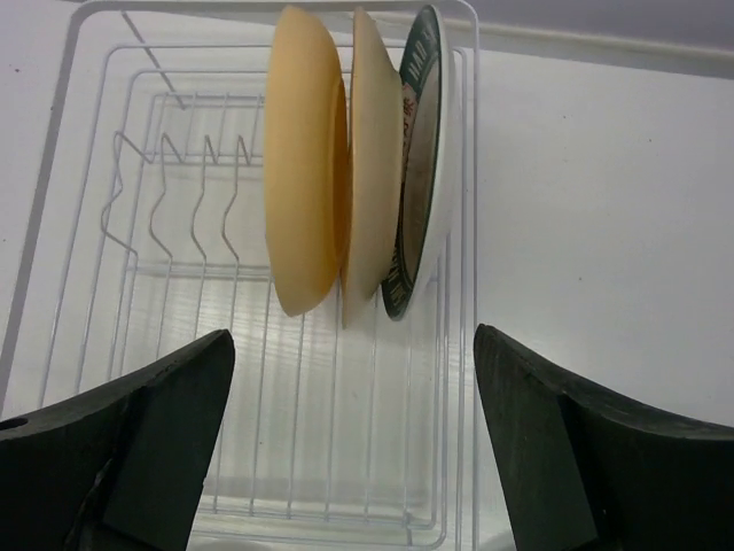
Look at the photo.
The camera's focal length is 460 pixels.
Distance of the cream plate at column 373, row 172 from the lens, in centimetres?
21.1 cm from the camera.

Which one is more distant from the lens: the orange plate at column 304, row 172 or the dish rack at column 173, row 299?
That's the dish rack.

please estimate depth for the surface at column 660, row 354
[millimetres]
Somewhere near 374 mm.

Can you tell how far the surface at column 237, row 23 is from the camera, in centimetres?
Somewhere near 46.6 cm.

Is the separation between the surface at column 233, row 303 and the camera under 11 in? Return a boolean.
False

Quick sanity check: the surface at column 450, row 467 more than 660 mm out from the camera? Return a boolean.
False

